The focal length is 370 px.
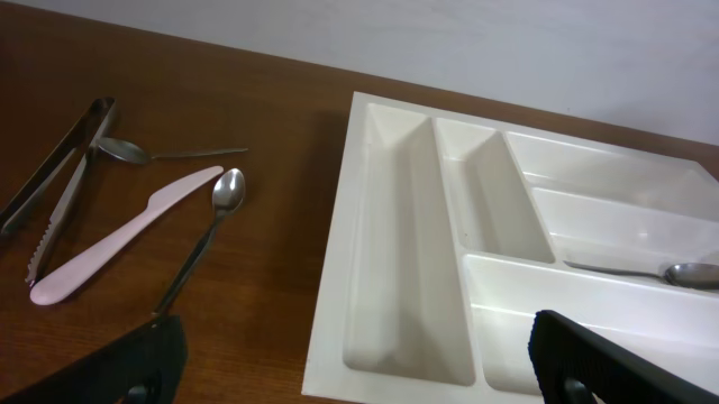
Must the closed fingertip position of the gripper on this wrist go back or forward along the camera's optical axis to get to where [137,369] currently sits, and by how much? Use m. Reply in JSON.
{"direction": "back", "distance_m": 0.019}

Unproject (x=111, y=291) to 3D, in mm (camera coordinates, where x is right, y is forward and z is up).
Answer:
(-165, 239, -58)

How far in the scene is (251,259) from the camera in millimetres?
280

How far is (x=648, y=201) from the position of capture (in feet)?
1.480

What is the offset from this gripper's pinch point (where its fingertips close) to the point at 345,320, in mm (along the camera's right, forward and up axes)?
(-8, 104, -31)

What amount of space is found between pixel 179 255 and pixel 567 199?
0.350 m

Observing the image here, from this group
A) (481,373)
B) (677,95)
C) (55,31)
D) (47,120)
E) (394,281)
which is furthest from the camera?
(677,95)

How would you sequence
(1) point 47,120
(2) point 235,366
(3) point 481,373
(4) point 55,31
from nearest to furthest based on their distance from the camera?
(3) point 481,373
(2) point 235,366
(1) point 47,120
(4) point 55,31

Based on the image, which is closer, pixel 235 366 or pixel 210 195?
pixel 235 366

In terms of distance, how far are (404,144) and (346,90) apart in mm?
163

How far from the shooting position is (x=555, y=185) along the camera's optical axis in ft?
1.449

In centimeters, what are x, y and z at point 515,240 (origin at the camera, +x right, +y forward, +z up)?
(13.5, 32.0, -3.3)

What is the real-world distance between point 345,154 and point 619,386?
0.262 meters

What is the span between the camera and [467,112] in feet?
1.825

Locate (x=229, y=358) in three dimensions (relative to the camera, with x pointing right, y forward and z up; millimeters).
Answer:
(-81, 222, -95)

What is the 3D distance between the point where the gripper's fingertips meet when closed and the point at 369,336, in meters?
0.166

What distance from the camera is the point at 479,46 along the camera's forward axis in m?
0.563

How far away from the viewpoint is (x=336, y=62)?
58.7 centimetres

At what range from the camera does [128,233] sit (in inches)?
10.59

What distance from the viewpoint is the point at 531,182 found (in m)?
0.433

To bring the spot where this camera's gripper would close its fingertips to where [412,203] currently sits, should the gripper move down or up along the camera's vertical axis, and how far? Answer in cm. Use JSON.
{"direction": "up", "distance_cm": 3.3}

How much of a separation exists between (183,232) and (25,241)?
10.2cm

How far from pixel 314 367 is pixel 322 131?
1.004 feet

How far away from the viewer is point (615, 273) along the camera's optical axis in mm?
343

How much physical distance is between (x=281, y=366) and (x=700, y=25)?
72.3 cm

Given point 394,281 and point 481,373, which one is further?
point 394,281

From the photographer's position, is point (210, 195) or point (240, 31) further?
point (240, 31)
